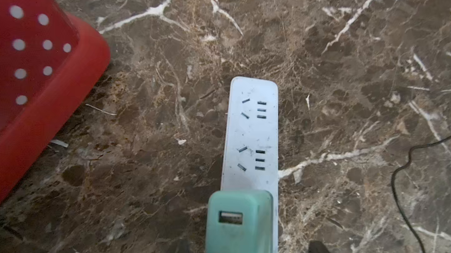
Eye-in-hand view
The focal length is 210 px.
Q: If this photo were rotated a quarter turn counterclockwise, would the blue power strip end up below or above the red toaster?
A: above
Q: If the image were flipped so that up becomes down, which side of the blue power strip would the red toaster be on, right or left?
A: left
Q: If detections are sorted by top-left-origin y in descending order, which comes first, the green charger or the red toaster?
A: the green charger
